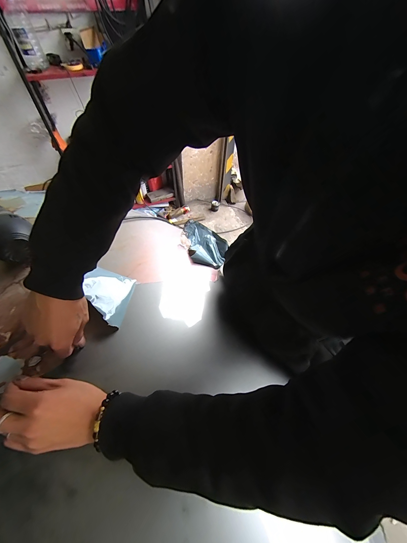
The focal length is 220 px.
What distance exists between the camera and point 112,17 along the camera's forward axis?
109.1 cm

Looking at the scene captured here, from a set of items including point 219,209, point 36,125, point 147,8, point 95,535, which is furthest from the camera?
point 219,209

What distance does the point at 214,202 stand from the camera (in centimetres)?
212.5

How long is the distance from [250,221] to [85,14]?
1653 millimetres

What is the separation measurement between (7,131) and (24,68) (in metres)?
0.390

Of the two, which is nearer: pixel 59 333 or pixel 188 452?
pixel 188 452

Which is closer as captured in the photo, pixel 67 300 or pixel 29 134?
pixel 67 300

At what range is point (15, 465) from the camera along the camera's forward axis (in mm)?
270

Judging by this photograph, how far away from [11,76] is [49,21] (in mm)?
328

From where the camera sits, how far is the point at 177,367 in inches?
20.44

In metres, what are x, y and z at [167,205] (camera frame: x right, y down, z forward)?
(-0.330, -0.594, 2.002)

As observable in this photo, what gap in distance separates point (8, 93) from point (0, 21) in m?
0.339

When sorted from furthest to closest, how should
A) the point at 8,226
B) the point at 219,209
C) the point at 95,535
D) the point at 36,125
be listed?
the point at 219,209
the point at 36,125
the point at 8,226
the point at 95,535

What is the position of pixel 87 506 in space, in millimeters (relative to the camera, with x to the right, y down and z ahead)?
(-136, 277, 261)

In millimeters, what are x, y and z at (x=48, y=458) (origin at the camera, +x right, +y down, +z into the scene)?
(-193, 233, 276)

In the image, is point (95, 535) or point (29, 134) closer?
point (95, 535)

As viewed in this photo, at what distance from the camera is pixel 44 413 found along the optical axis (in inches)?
9.61

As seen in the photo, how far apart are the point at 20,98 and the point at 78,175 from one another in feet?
4.953

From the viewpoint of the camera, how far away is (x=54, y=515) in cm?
24.8

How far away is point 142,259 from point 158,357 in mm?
241

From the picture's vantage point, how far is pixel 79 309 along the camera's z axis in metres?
0.319

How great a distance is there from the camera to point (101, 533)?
250mm

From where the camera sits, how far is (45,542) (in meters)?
0.234
